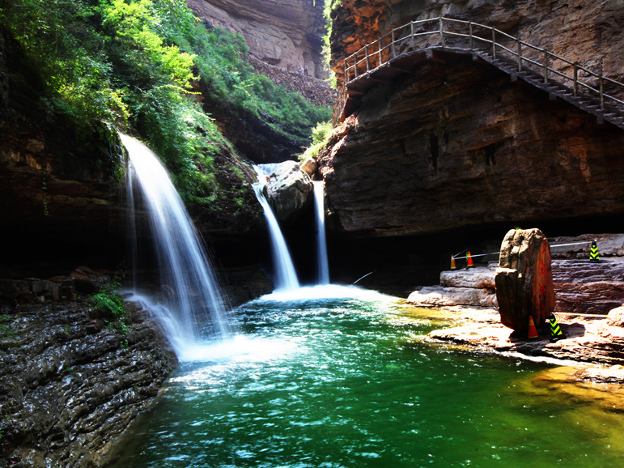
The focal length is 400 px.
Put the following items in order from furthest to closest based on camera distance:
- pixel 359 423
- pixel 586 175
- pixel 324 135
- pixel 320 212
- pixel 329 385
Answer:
pixel 324 135, pixel 320 212, pixel 586 175, pixel 329 385, pixel 359 423

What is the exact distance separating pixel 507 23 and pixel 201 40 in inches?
893

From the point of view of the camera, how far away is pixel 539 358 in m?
7.65

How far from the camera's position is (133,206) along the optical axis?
10974mm

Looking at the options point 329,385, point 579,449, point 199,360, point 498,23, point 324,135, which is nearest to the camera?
point 579,449

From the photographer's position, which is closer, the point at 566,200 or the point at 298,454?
the point at 298,454

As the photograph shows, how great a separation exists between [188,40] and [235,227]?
64.8ft

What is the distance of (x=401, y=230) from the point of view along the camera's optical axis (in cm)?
1986

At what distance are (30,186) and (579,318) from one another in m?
12.4

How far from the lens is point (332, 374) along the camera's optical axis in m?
7.36

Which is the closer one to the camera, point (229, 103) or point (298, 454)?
point (298, 454)

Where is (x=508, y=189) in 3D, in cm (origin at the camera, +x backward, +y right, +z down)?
(-1599, 780, -178)

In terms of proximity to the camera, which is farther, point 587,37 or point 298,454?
point 587,37

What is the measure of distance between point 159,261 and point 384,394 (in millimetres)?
8996

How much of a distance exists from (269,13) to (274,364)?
46.0 m

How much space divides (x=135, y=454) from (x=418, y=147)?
1618 centimetres

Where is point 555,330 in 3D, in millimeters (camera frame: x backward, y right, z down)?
(-8050, 4860, 1930)

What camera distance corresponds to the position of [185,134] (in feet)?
48.7

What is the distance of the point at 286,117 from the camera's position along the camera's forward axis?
34.3 m

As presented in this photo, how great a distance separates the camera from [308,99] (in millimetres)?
41312

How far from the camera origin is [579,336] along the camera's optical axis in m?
7.89

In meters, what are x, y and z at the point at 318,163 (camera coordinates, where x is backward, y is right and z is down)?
(-23.58, 0.38, -4.12)

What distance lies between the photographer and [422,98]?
55.2ft
